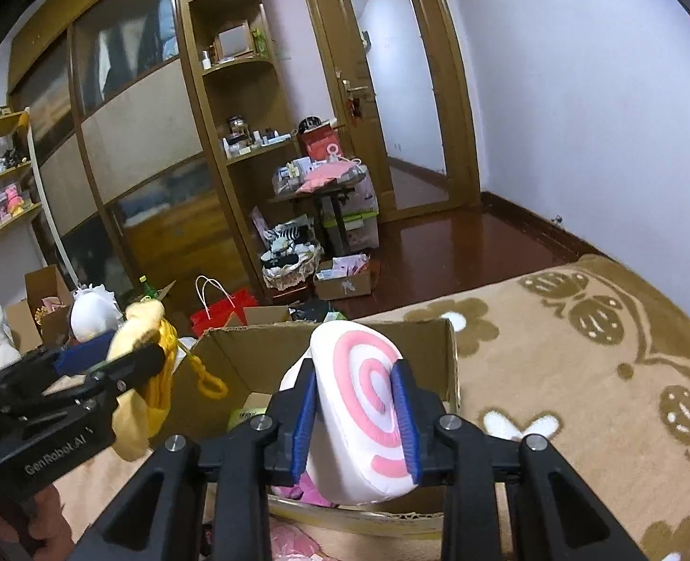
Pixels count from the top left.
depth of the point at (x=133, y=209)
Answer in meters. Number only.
1.180
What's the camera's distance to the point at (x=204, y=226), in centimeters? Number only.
128.7
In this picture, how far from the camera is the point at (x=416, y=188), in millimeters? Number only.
1901
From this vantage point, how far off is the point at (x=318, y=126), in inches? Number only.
57.0
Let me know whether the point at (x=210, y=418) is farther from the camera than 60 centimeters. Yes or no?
no
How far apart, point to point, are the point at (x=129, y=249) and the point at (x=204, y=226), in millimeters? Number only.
484
